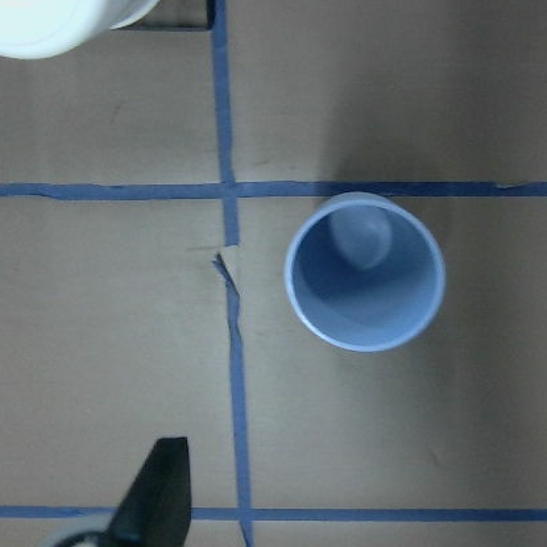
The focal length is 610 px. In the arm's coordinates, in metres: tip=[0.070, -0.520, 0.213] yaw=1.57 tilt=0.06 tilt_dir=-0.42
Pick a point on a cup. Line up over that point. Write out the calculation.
Cup: pixel (365, 272)
Going straight down, the gripper lands at: (351, 265)
Gap right in the image ≈ 0.009 m
Gap up in the image ≈ -0.005 m
Image right, in the arm's axes = (cos(yaw), sin(yaw)) = (cos(1.57), sin(1.57)) = (0.001, 1.000)
Image up, in the arm's axes = (-sin(yaw), cos(yaw)) = (-1.000, 0.001)
Move = gap right × image right + gap up × image up = 0.009 × (0.001, 1.000) + (-0.005) × (-1.000, 0.001) = (0.005, 0.009) m
Goal = tip + move = (0.070, -0.520) + (0.005, 0.009) = (0.075, -0.511) m
Distance to move = √(0.005² + 0.009²) = 0.010 m
Lined up already (within 0.02 m)? 0.010 < 0.02, so yes
